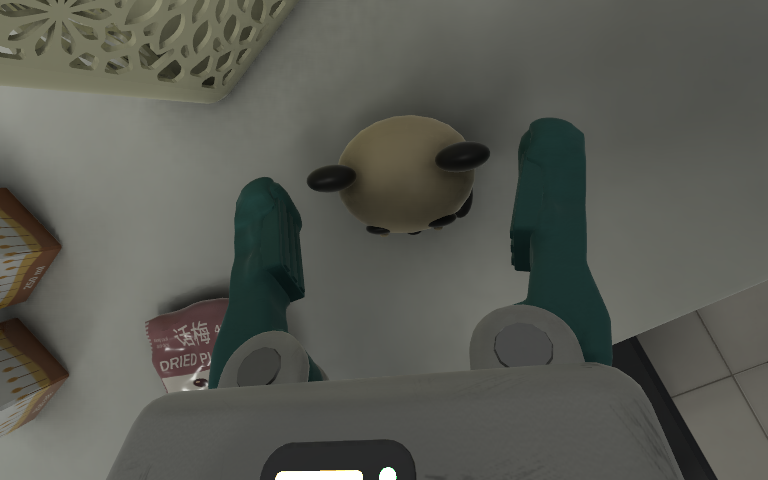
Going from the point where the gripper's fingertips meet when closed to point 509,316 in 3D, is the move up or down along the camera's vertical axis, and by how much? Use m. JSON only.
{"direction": "down", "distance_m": 0.034}

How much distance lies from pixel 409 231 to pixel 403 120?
34 mm

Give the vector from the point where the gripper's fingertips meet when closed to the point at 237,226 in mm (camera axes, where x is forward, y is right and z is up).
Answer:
(-9, -49, -16)

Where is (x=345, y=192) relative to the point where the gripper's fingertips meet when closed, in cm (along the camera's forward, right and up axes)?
(-0.5, -1.7, -0.6)

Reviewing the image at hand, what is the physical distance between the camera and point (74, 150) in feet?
0.70

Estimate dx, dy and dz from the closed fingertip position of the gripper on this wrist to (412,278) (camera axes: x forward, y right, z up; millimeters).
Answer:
(65, 9, -39)

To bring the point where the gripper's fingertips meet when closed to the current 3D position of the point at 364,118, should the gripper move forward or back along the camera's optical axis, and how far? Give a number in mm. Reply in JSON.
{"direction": "forward", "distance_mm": 58}

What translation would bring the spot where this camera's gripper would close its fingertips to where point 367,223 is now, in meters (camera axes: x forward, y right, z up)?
(0.000, -0.010, -0.015)

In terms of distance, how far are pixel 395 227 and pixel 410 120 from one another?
0.03 metres

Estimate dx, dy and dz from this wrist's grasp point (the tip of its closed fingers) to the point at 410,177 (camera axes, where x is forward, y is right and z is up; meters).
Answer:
(-0.016, 0.003, -0.003)

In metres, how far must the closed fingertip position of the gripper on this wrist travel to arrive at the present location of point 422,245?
0.07

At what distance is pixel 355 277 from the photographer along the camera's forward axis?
7.57 inches

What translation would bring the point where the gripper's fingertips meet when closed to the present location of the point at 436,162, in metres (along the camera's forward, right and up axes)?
(-0.019, 0.009, 0.001)

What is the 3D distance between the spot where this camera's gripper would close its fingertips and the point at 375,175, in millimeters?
15

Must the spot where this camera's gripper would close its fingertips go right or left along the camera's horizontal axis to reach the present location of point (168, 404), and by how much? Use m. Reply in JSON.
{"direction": "left", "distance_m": 0.038}

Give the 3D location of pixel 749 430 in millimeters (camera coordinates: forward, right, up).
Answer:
(904, 882, -459)

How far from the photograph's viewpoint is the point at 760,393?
0.89 meters

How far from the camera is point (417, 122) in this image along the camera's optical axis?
4.35 inches

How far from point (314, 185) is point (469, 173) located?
0.05 metres

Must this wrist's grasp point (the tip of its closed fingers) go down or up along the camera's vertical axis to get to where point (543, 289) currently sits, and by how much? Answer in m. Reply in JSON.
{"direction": "down", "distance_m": 0.030}
